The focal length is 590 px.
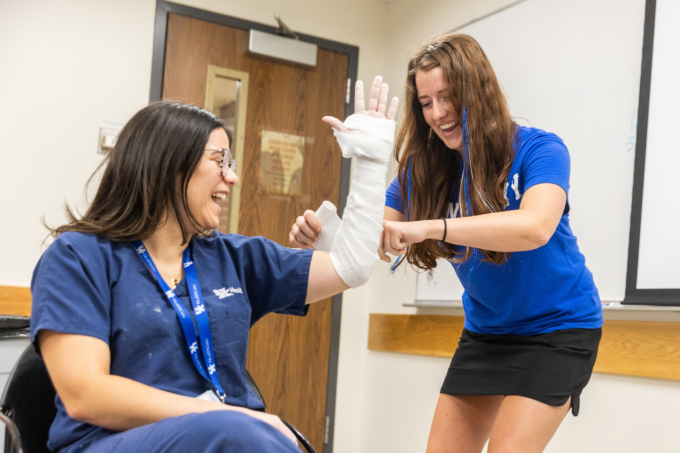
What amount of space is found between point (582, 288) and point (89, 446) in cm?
115

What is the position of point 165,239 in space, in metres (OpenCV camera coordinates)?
(-0.37, 0.03, 1.26)

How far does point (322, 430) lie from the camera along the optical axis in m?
3.42

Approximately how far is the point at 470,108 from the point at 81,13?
7.64ft

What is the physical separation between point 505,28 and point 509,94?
0.32 metres

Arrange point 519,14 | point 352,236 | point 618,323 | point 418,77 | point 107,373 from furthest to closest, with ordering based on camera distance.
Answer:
1. point 519,14
2. point 618,323
3. point 418,77
4. point 352,236
5. point 107,373

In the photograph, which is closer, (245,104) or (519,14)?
(519,14)

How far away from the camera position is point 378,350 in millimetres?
3426

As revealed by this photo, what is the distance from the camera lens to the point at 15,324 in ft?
7.05

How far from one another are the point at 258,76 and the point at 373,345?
1691 millimetres

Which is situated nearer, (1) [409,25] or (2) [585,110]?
(2) [585,110]

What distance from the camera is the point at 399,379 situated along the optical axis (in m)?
3.20

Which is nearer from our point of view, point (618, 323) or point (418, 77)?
point (418, 77)

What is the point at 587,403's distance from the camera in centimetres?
217

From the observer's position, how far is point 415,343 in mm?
3055

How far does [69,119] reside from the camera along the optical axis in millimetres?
2900

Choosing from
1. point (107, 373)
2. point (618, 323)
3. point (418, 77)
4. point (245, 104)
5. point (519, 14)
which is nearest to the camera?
point (107, 373)

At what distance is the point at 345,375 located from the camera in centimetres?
350

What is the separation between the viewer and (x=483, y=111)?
1.47 metres

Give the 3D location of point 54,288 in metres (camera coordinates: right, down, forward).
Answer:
(-0.49, 0.11, 1.02)

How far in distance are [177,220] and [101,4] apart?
7.40ft

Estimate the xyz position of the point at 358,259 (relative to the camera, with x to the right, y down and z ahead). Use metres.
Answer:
(0.04, 0.07, 1.33)

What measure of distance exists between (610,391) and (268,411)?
1.82 metres
